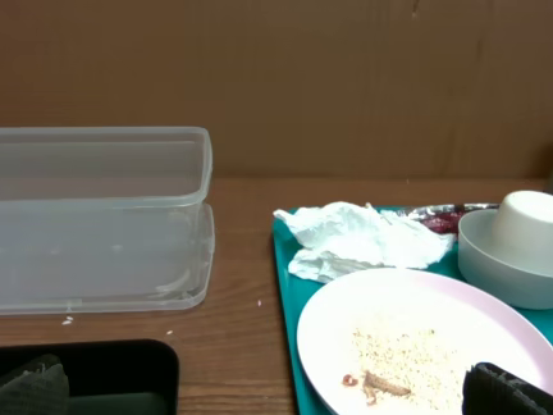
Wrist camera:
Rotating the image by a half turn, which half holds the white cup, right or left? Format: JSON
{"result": "left"}
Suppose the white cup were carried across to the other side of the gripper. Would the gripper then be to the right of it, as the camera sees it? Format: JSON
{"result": "yes"}
